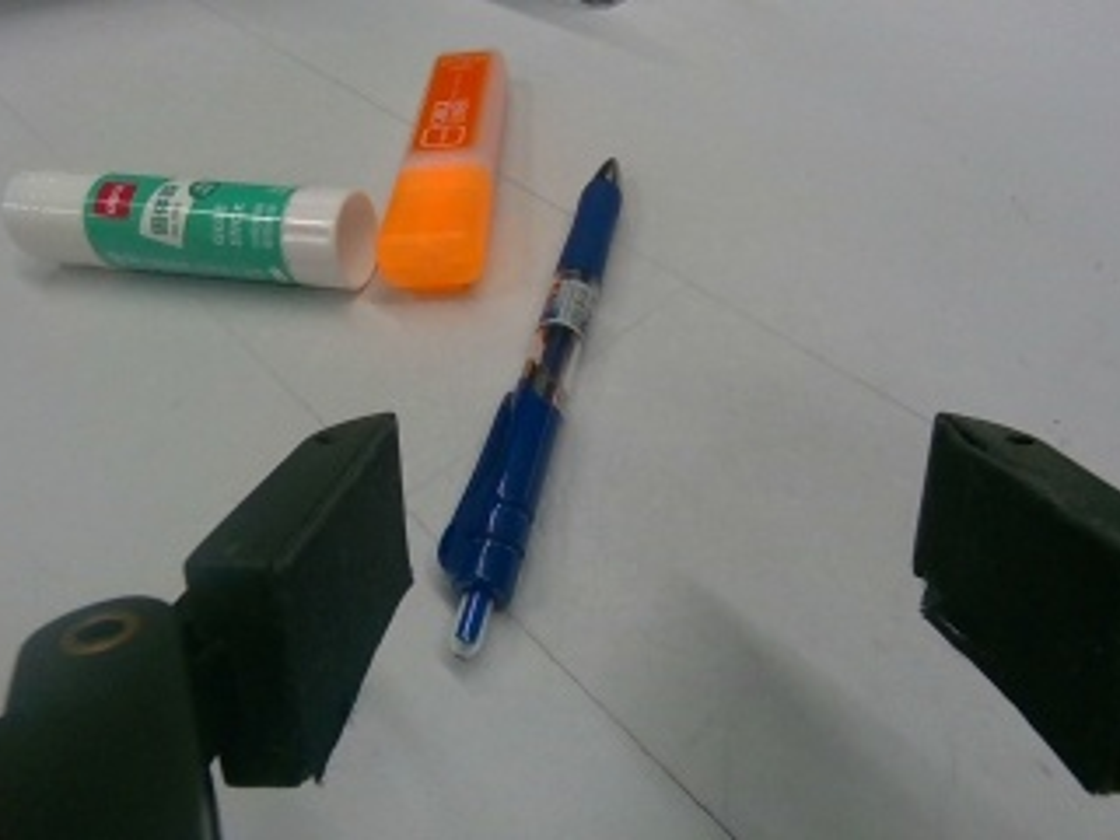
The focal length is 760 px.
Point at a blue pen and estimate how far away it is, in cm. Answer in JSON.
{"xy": [540, 407], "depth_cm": 16.3}
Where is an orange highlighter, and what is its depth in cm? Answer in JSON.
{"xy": [449, 166], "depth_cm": 20.6}
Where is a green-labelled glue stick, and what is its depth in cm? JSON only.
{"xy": [183, 222], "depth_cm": 19.1}
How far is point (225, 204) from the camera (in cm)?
19.0
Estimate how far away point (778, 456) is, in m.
0.162
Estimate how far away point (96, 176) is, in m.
0.201
